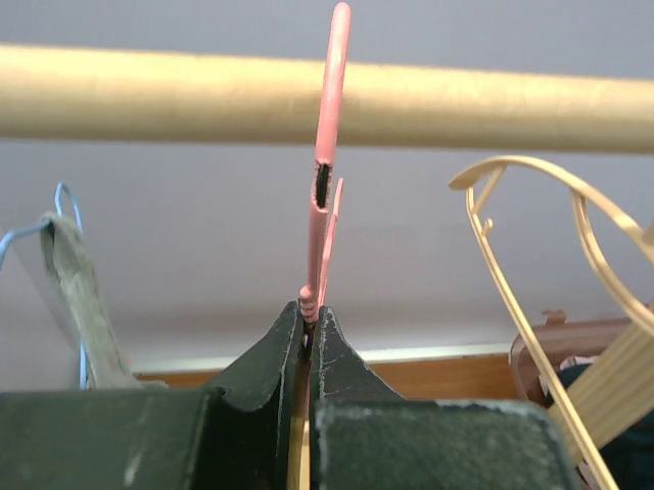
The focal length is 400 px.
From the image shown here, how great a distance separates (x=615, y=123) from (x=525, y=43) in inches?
12.59

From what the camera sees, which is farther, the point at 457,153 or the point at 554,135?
the point at 457,153

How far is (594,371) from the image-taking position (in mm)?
344

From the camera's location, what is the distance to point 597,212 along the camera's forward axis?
0.57 m

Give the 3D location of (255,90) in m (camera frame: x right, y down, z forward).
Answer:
(-0.024, -0.048, 0.121)

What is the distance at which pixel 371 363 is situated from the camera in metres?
0.71

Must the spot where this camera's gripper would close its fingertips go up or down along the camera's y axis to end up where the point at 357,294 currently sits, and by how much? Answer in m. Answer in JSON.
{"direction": "down", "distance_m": 0.050}

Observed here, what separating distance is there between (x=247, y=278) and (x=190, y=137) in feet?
1.57

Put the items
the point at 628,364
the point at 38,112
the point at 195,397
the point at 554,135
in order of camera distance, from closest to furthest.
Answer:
1. the point at 195,397
2. the point at 38,112
3. the point at 554,135
4. the point at 628,364

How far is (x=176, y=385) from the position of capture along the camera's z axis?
0.65 metres

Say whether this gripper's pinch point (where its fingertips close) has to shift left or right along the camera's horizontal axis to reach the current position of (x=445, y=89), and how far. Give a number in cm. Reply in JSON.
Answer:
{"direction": "right", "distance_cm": 4.4}

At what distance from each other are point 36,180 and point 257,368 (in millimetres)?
498

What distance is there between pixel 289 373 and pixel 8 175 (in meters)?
0.52

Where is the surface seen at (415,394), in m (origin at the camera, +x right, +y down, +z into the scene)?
(0.138, 0.246, 0.667)

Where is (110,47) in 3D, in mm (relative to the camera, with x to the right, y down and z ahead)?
(-207, -186, 365)

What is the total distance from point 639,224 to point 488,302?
0.25 meters

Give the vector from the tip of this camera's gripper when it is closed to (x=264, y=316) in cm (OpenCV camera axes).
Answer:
(-10.6, 8.8, 50.5)

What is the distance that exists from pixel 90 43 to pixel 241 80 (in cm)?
33.8

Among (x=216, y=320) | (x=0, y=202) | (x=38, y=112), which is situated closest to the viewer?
(x=38, y=112)

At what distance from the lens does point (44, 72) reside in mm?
112

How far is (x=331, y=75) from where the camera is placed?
77mm

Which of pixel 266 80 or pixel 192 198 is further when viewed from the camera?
pixel 192 198

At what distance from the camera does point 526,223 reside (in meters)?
0.57

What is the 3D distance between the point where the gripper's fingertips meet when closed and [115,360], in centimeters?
22.2

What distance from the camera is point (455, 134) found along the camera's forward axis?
13.5cm

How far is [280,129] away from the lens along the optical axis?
5.01 inches
